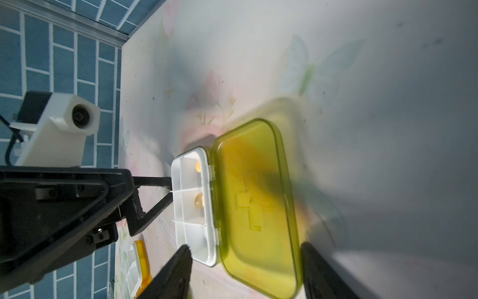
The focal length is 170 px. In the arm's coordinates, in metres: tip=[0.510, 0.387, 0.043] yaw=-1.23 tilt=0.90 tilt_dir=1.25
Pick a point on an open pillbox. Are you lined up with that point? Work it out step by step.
Open pillbox: pixel (187, 228)
Spot straight below the gripper: (259, 241)
Error right in the image ≈ -0.071 m
Error up in the image ≈ -0.009 m (measured in the arm's xy plane; from this camera angle, the point appears above the landing spot)
Image right, in the arm's axes = (cos(yaw), sin(yaw)) = (cos(-1.23), sin(-1.23)) = (0.334, -0.942)
Image up, in the arm's axes = (-sin(yaw), cos(yaw)) = (0.942, 0.334)
Move = error right × image right + error up × image up = -0.071 × (0.334, -0.942) + (-0.009) × (0.942, 0.334) = (-0.032, 0.064) m
Goal = tip + move = (0.510, 0.387) + (-0.032, 0.064) = (0.478, 0.451) m
Distance to move = √((-0.032)² + 0.064²) = 0.072 m
Lined up (within 0.02 m)? 0.072 ≥ 0.02, so no
